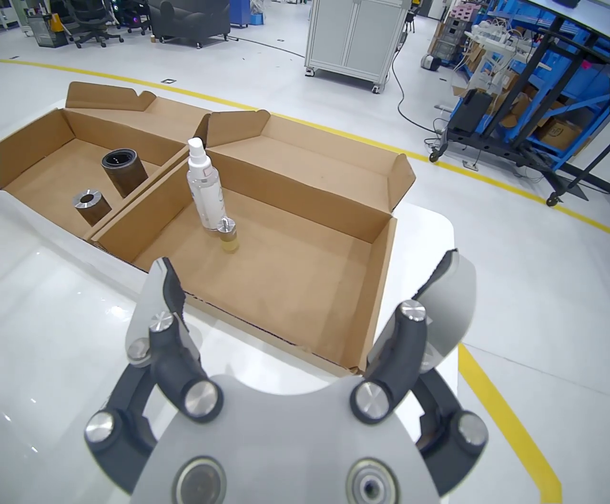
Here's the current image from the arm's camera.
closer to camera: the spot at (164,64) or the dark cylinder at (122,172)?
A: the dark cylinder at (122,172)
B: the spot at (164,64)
A
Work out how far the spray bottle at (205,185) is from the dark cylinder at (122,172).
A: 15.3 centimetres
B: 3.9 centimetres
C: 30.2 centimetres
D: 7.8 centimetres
A
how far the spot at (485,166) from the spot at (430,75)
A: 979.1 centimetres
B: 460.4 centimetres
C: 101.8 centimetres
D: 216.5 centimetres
D
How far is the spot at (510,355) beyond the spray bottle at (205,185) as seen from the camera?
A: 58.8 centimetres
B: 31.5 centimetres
A
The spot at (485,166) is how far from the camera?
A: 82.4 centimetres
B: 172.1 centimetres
B
